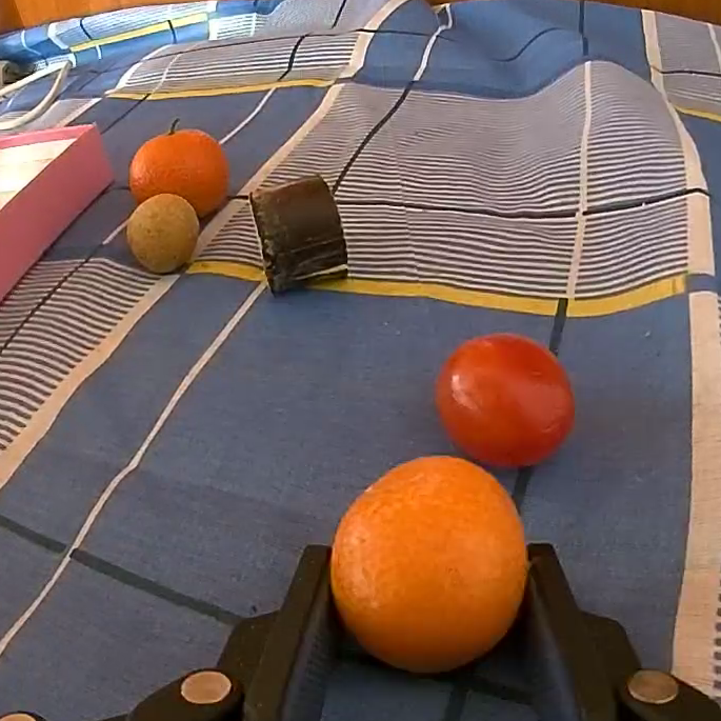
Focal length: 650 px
**Question:** Identify the one closer to the camera: the orange located at 431,553 or the small greenish fruit located at 162,229. Answer in a sentence.
**Answer:** Of the orange located at 431,553 and the small greenish fruit located at 162,229, the one in front from the camera's view is the orange.

**Question:** how far is it the red tomato located at 501,392 to the orange located at 431,553
Use centimeters. Answer in a sentence.
**Answer:** The real-world distance between the red tomato located at 501,392 and the orange located at 431,553 is approximately 4 cm.

**Question:** Let's figure out how wide the orange located at 431,553 is. Use centimeters. Answer in a sentence.
**Answer:** The real-world width of the orange located at 431,553 is close to 3 cm.

**Question:** Set the gripper width for the red tomato located at 501,392: how wide is it, in centimeters? Answer in a sentence.
**Answer:** For the red tomato located at 501,392, the width is 3 cm.

**Question:** Camera-to-red tomato located at 501,392 range, in centimeters? Answer in a sentence.
**Answer:** Looking through the camera, the red tomato located at 501,392 is about 13 cm away.

